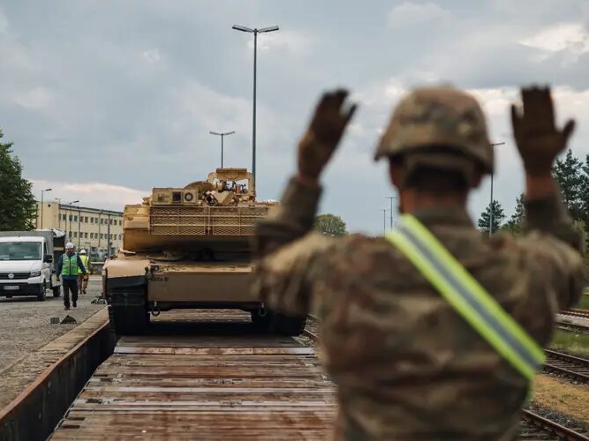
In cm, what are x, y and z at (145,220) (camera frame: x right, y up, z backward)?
(-230, 1, -1622)

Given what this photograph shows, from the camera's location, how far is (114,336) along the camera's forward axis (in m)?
18.1

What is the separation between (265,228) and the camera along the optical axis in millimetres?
2636

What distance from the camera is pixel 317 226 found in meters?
2.77

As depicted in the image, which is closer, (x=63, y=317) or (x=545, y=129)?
(x=545, y=129)

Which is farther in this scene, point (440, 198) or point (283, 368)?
point (283, 368)

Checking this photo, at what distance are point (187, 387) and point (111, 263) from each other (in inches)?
213

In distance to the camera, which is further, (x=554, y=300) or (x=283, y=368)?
(x=283, y=368)

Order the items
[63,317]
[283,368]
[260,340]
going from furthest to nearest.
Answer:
[63,317]
[260,340]
[283,368]

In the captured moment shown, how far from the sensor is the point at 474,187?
8.20 feet

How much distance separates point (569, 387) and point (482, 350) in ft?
40.4

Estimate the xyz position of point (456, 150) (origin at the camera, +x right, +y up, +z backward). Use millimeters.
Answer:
(362, 158, -2396)

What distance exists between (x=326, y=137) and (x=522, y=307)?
0.62m

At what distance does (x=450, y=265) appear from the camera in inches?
90.3

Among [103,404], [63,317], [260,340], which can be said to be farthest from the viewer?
[63,317]

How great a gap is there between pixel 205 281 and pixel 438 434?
1293cm

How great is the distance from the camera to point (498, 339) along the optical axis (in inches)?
91.0

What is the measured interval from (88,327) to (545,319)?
16862mm

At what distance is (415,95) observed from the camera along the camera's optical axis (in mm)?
2430

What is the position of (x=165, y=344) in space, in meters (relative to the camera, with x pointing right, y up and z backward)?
(-1.82, -1.75, -14.85)

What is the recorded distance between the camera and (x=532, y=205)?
2705 mm

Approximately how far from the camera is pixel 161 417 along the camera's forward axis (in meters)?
8.68

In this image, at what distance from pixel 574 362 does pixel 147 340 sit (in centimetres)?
671
